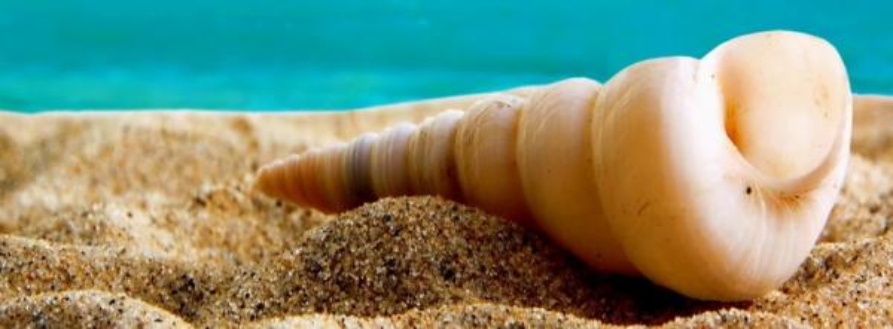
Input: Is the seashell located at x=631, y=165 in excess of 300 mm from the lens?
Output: no
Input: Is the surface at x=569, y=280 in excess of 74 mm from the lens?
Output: yes
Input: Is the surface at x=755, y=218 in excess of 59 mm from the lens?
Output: yes
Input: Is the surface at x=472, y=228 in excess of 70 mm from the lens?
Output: yes
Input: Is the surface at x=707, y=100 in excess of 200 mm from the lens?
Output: no
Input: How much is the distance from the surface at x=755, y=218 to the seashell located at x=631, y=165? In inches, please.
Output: 0.4 in
